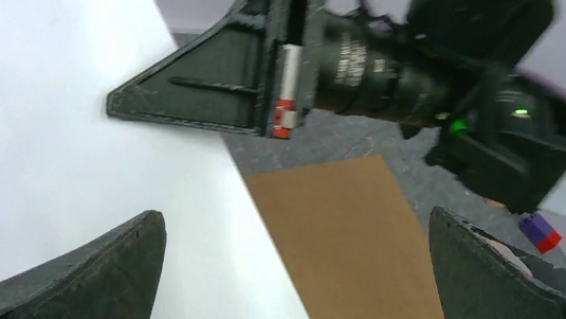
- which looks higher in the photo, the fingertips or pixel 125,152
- Pixel 125,152 is higher in the photo.
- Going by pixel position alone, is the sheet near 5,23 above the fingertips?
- Yes.
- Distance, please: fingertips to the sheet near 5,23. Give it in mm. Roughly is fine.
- My estimate: 190 millimeters.
